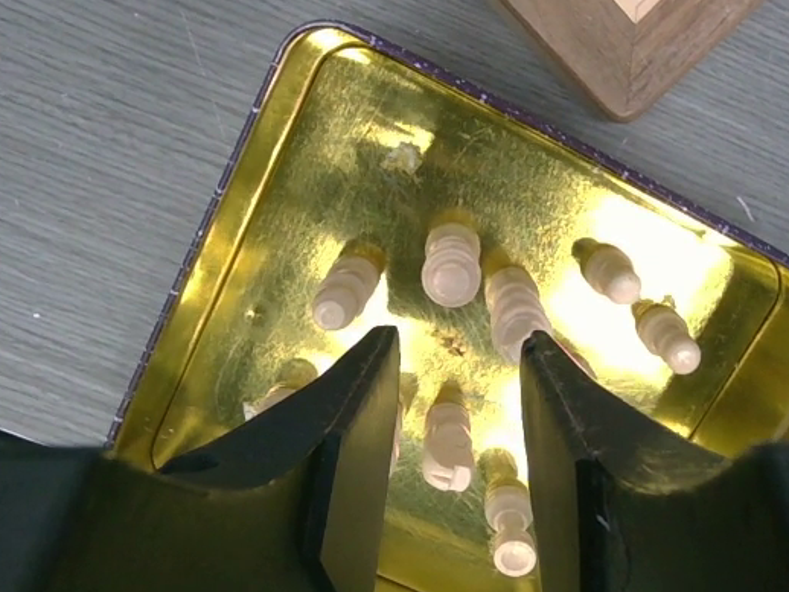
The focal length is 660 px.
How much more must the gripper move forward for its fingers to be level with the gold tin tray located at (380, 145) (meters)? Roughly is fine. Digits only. 0.08
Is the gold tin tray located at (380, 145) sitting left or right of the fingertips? left
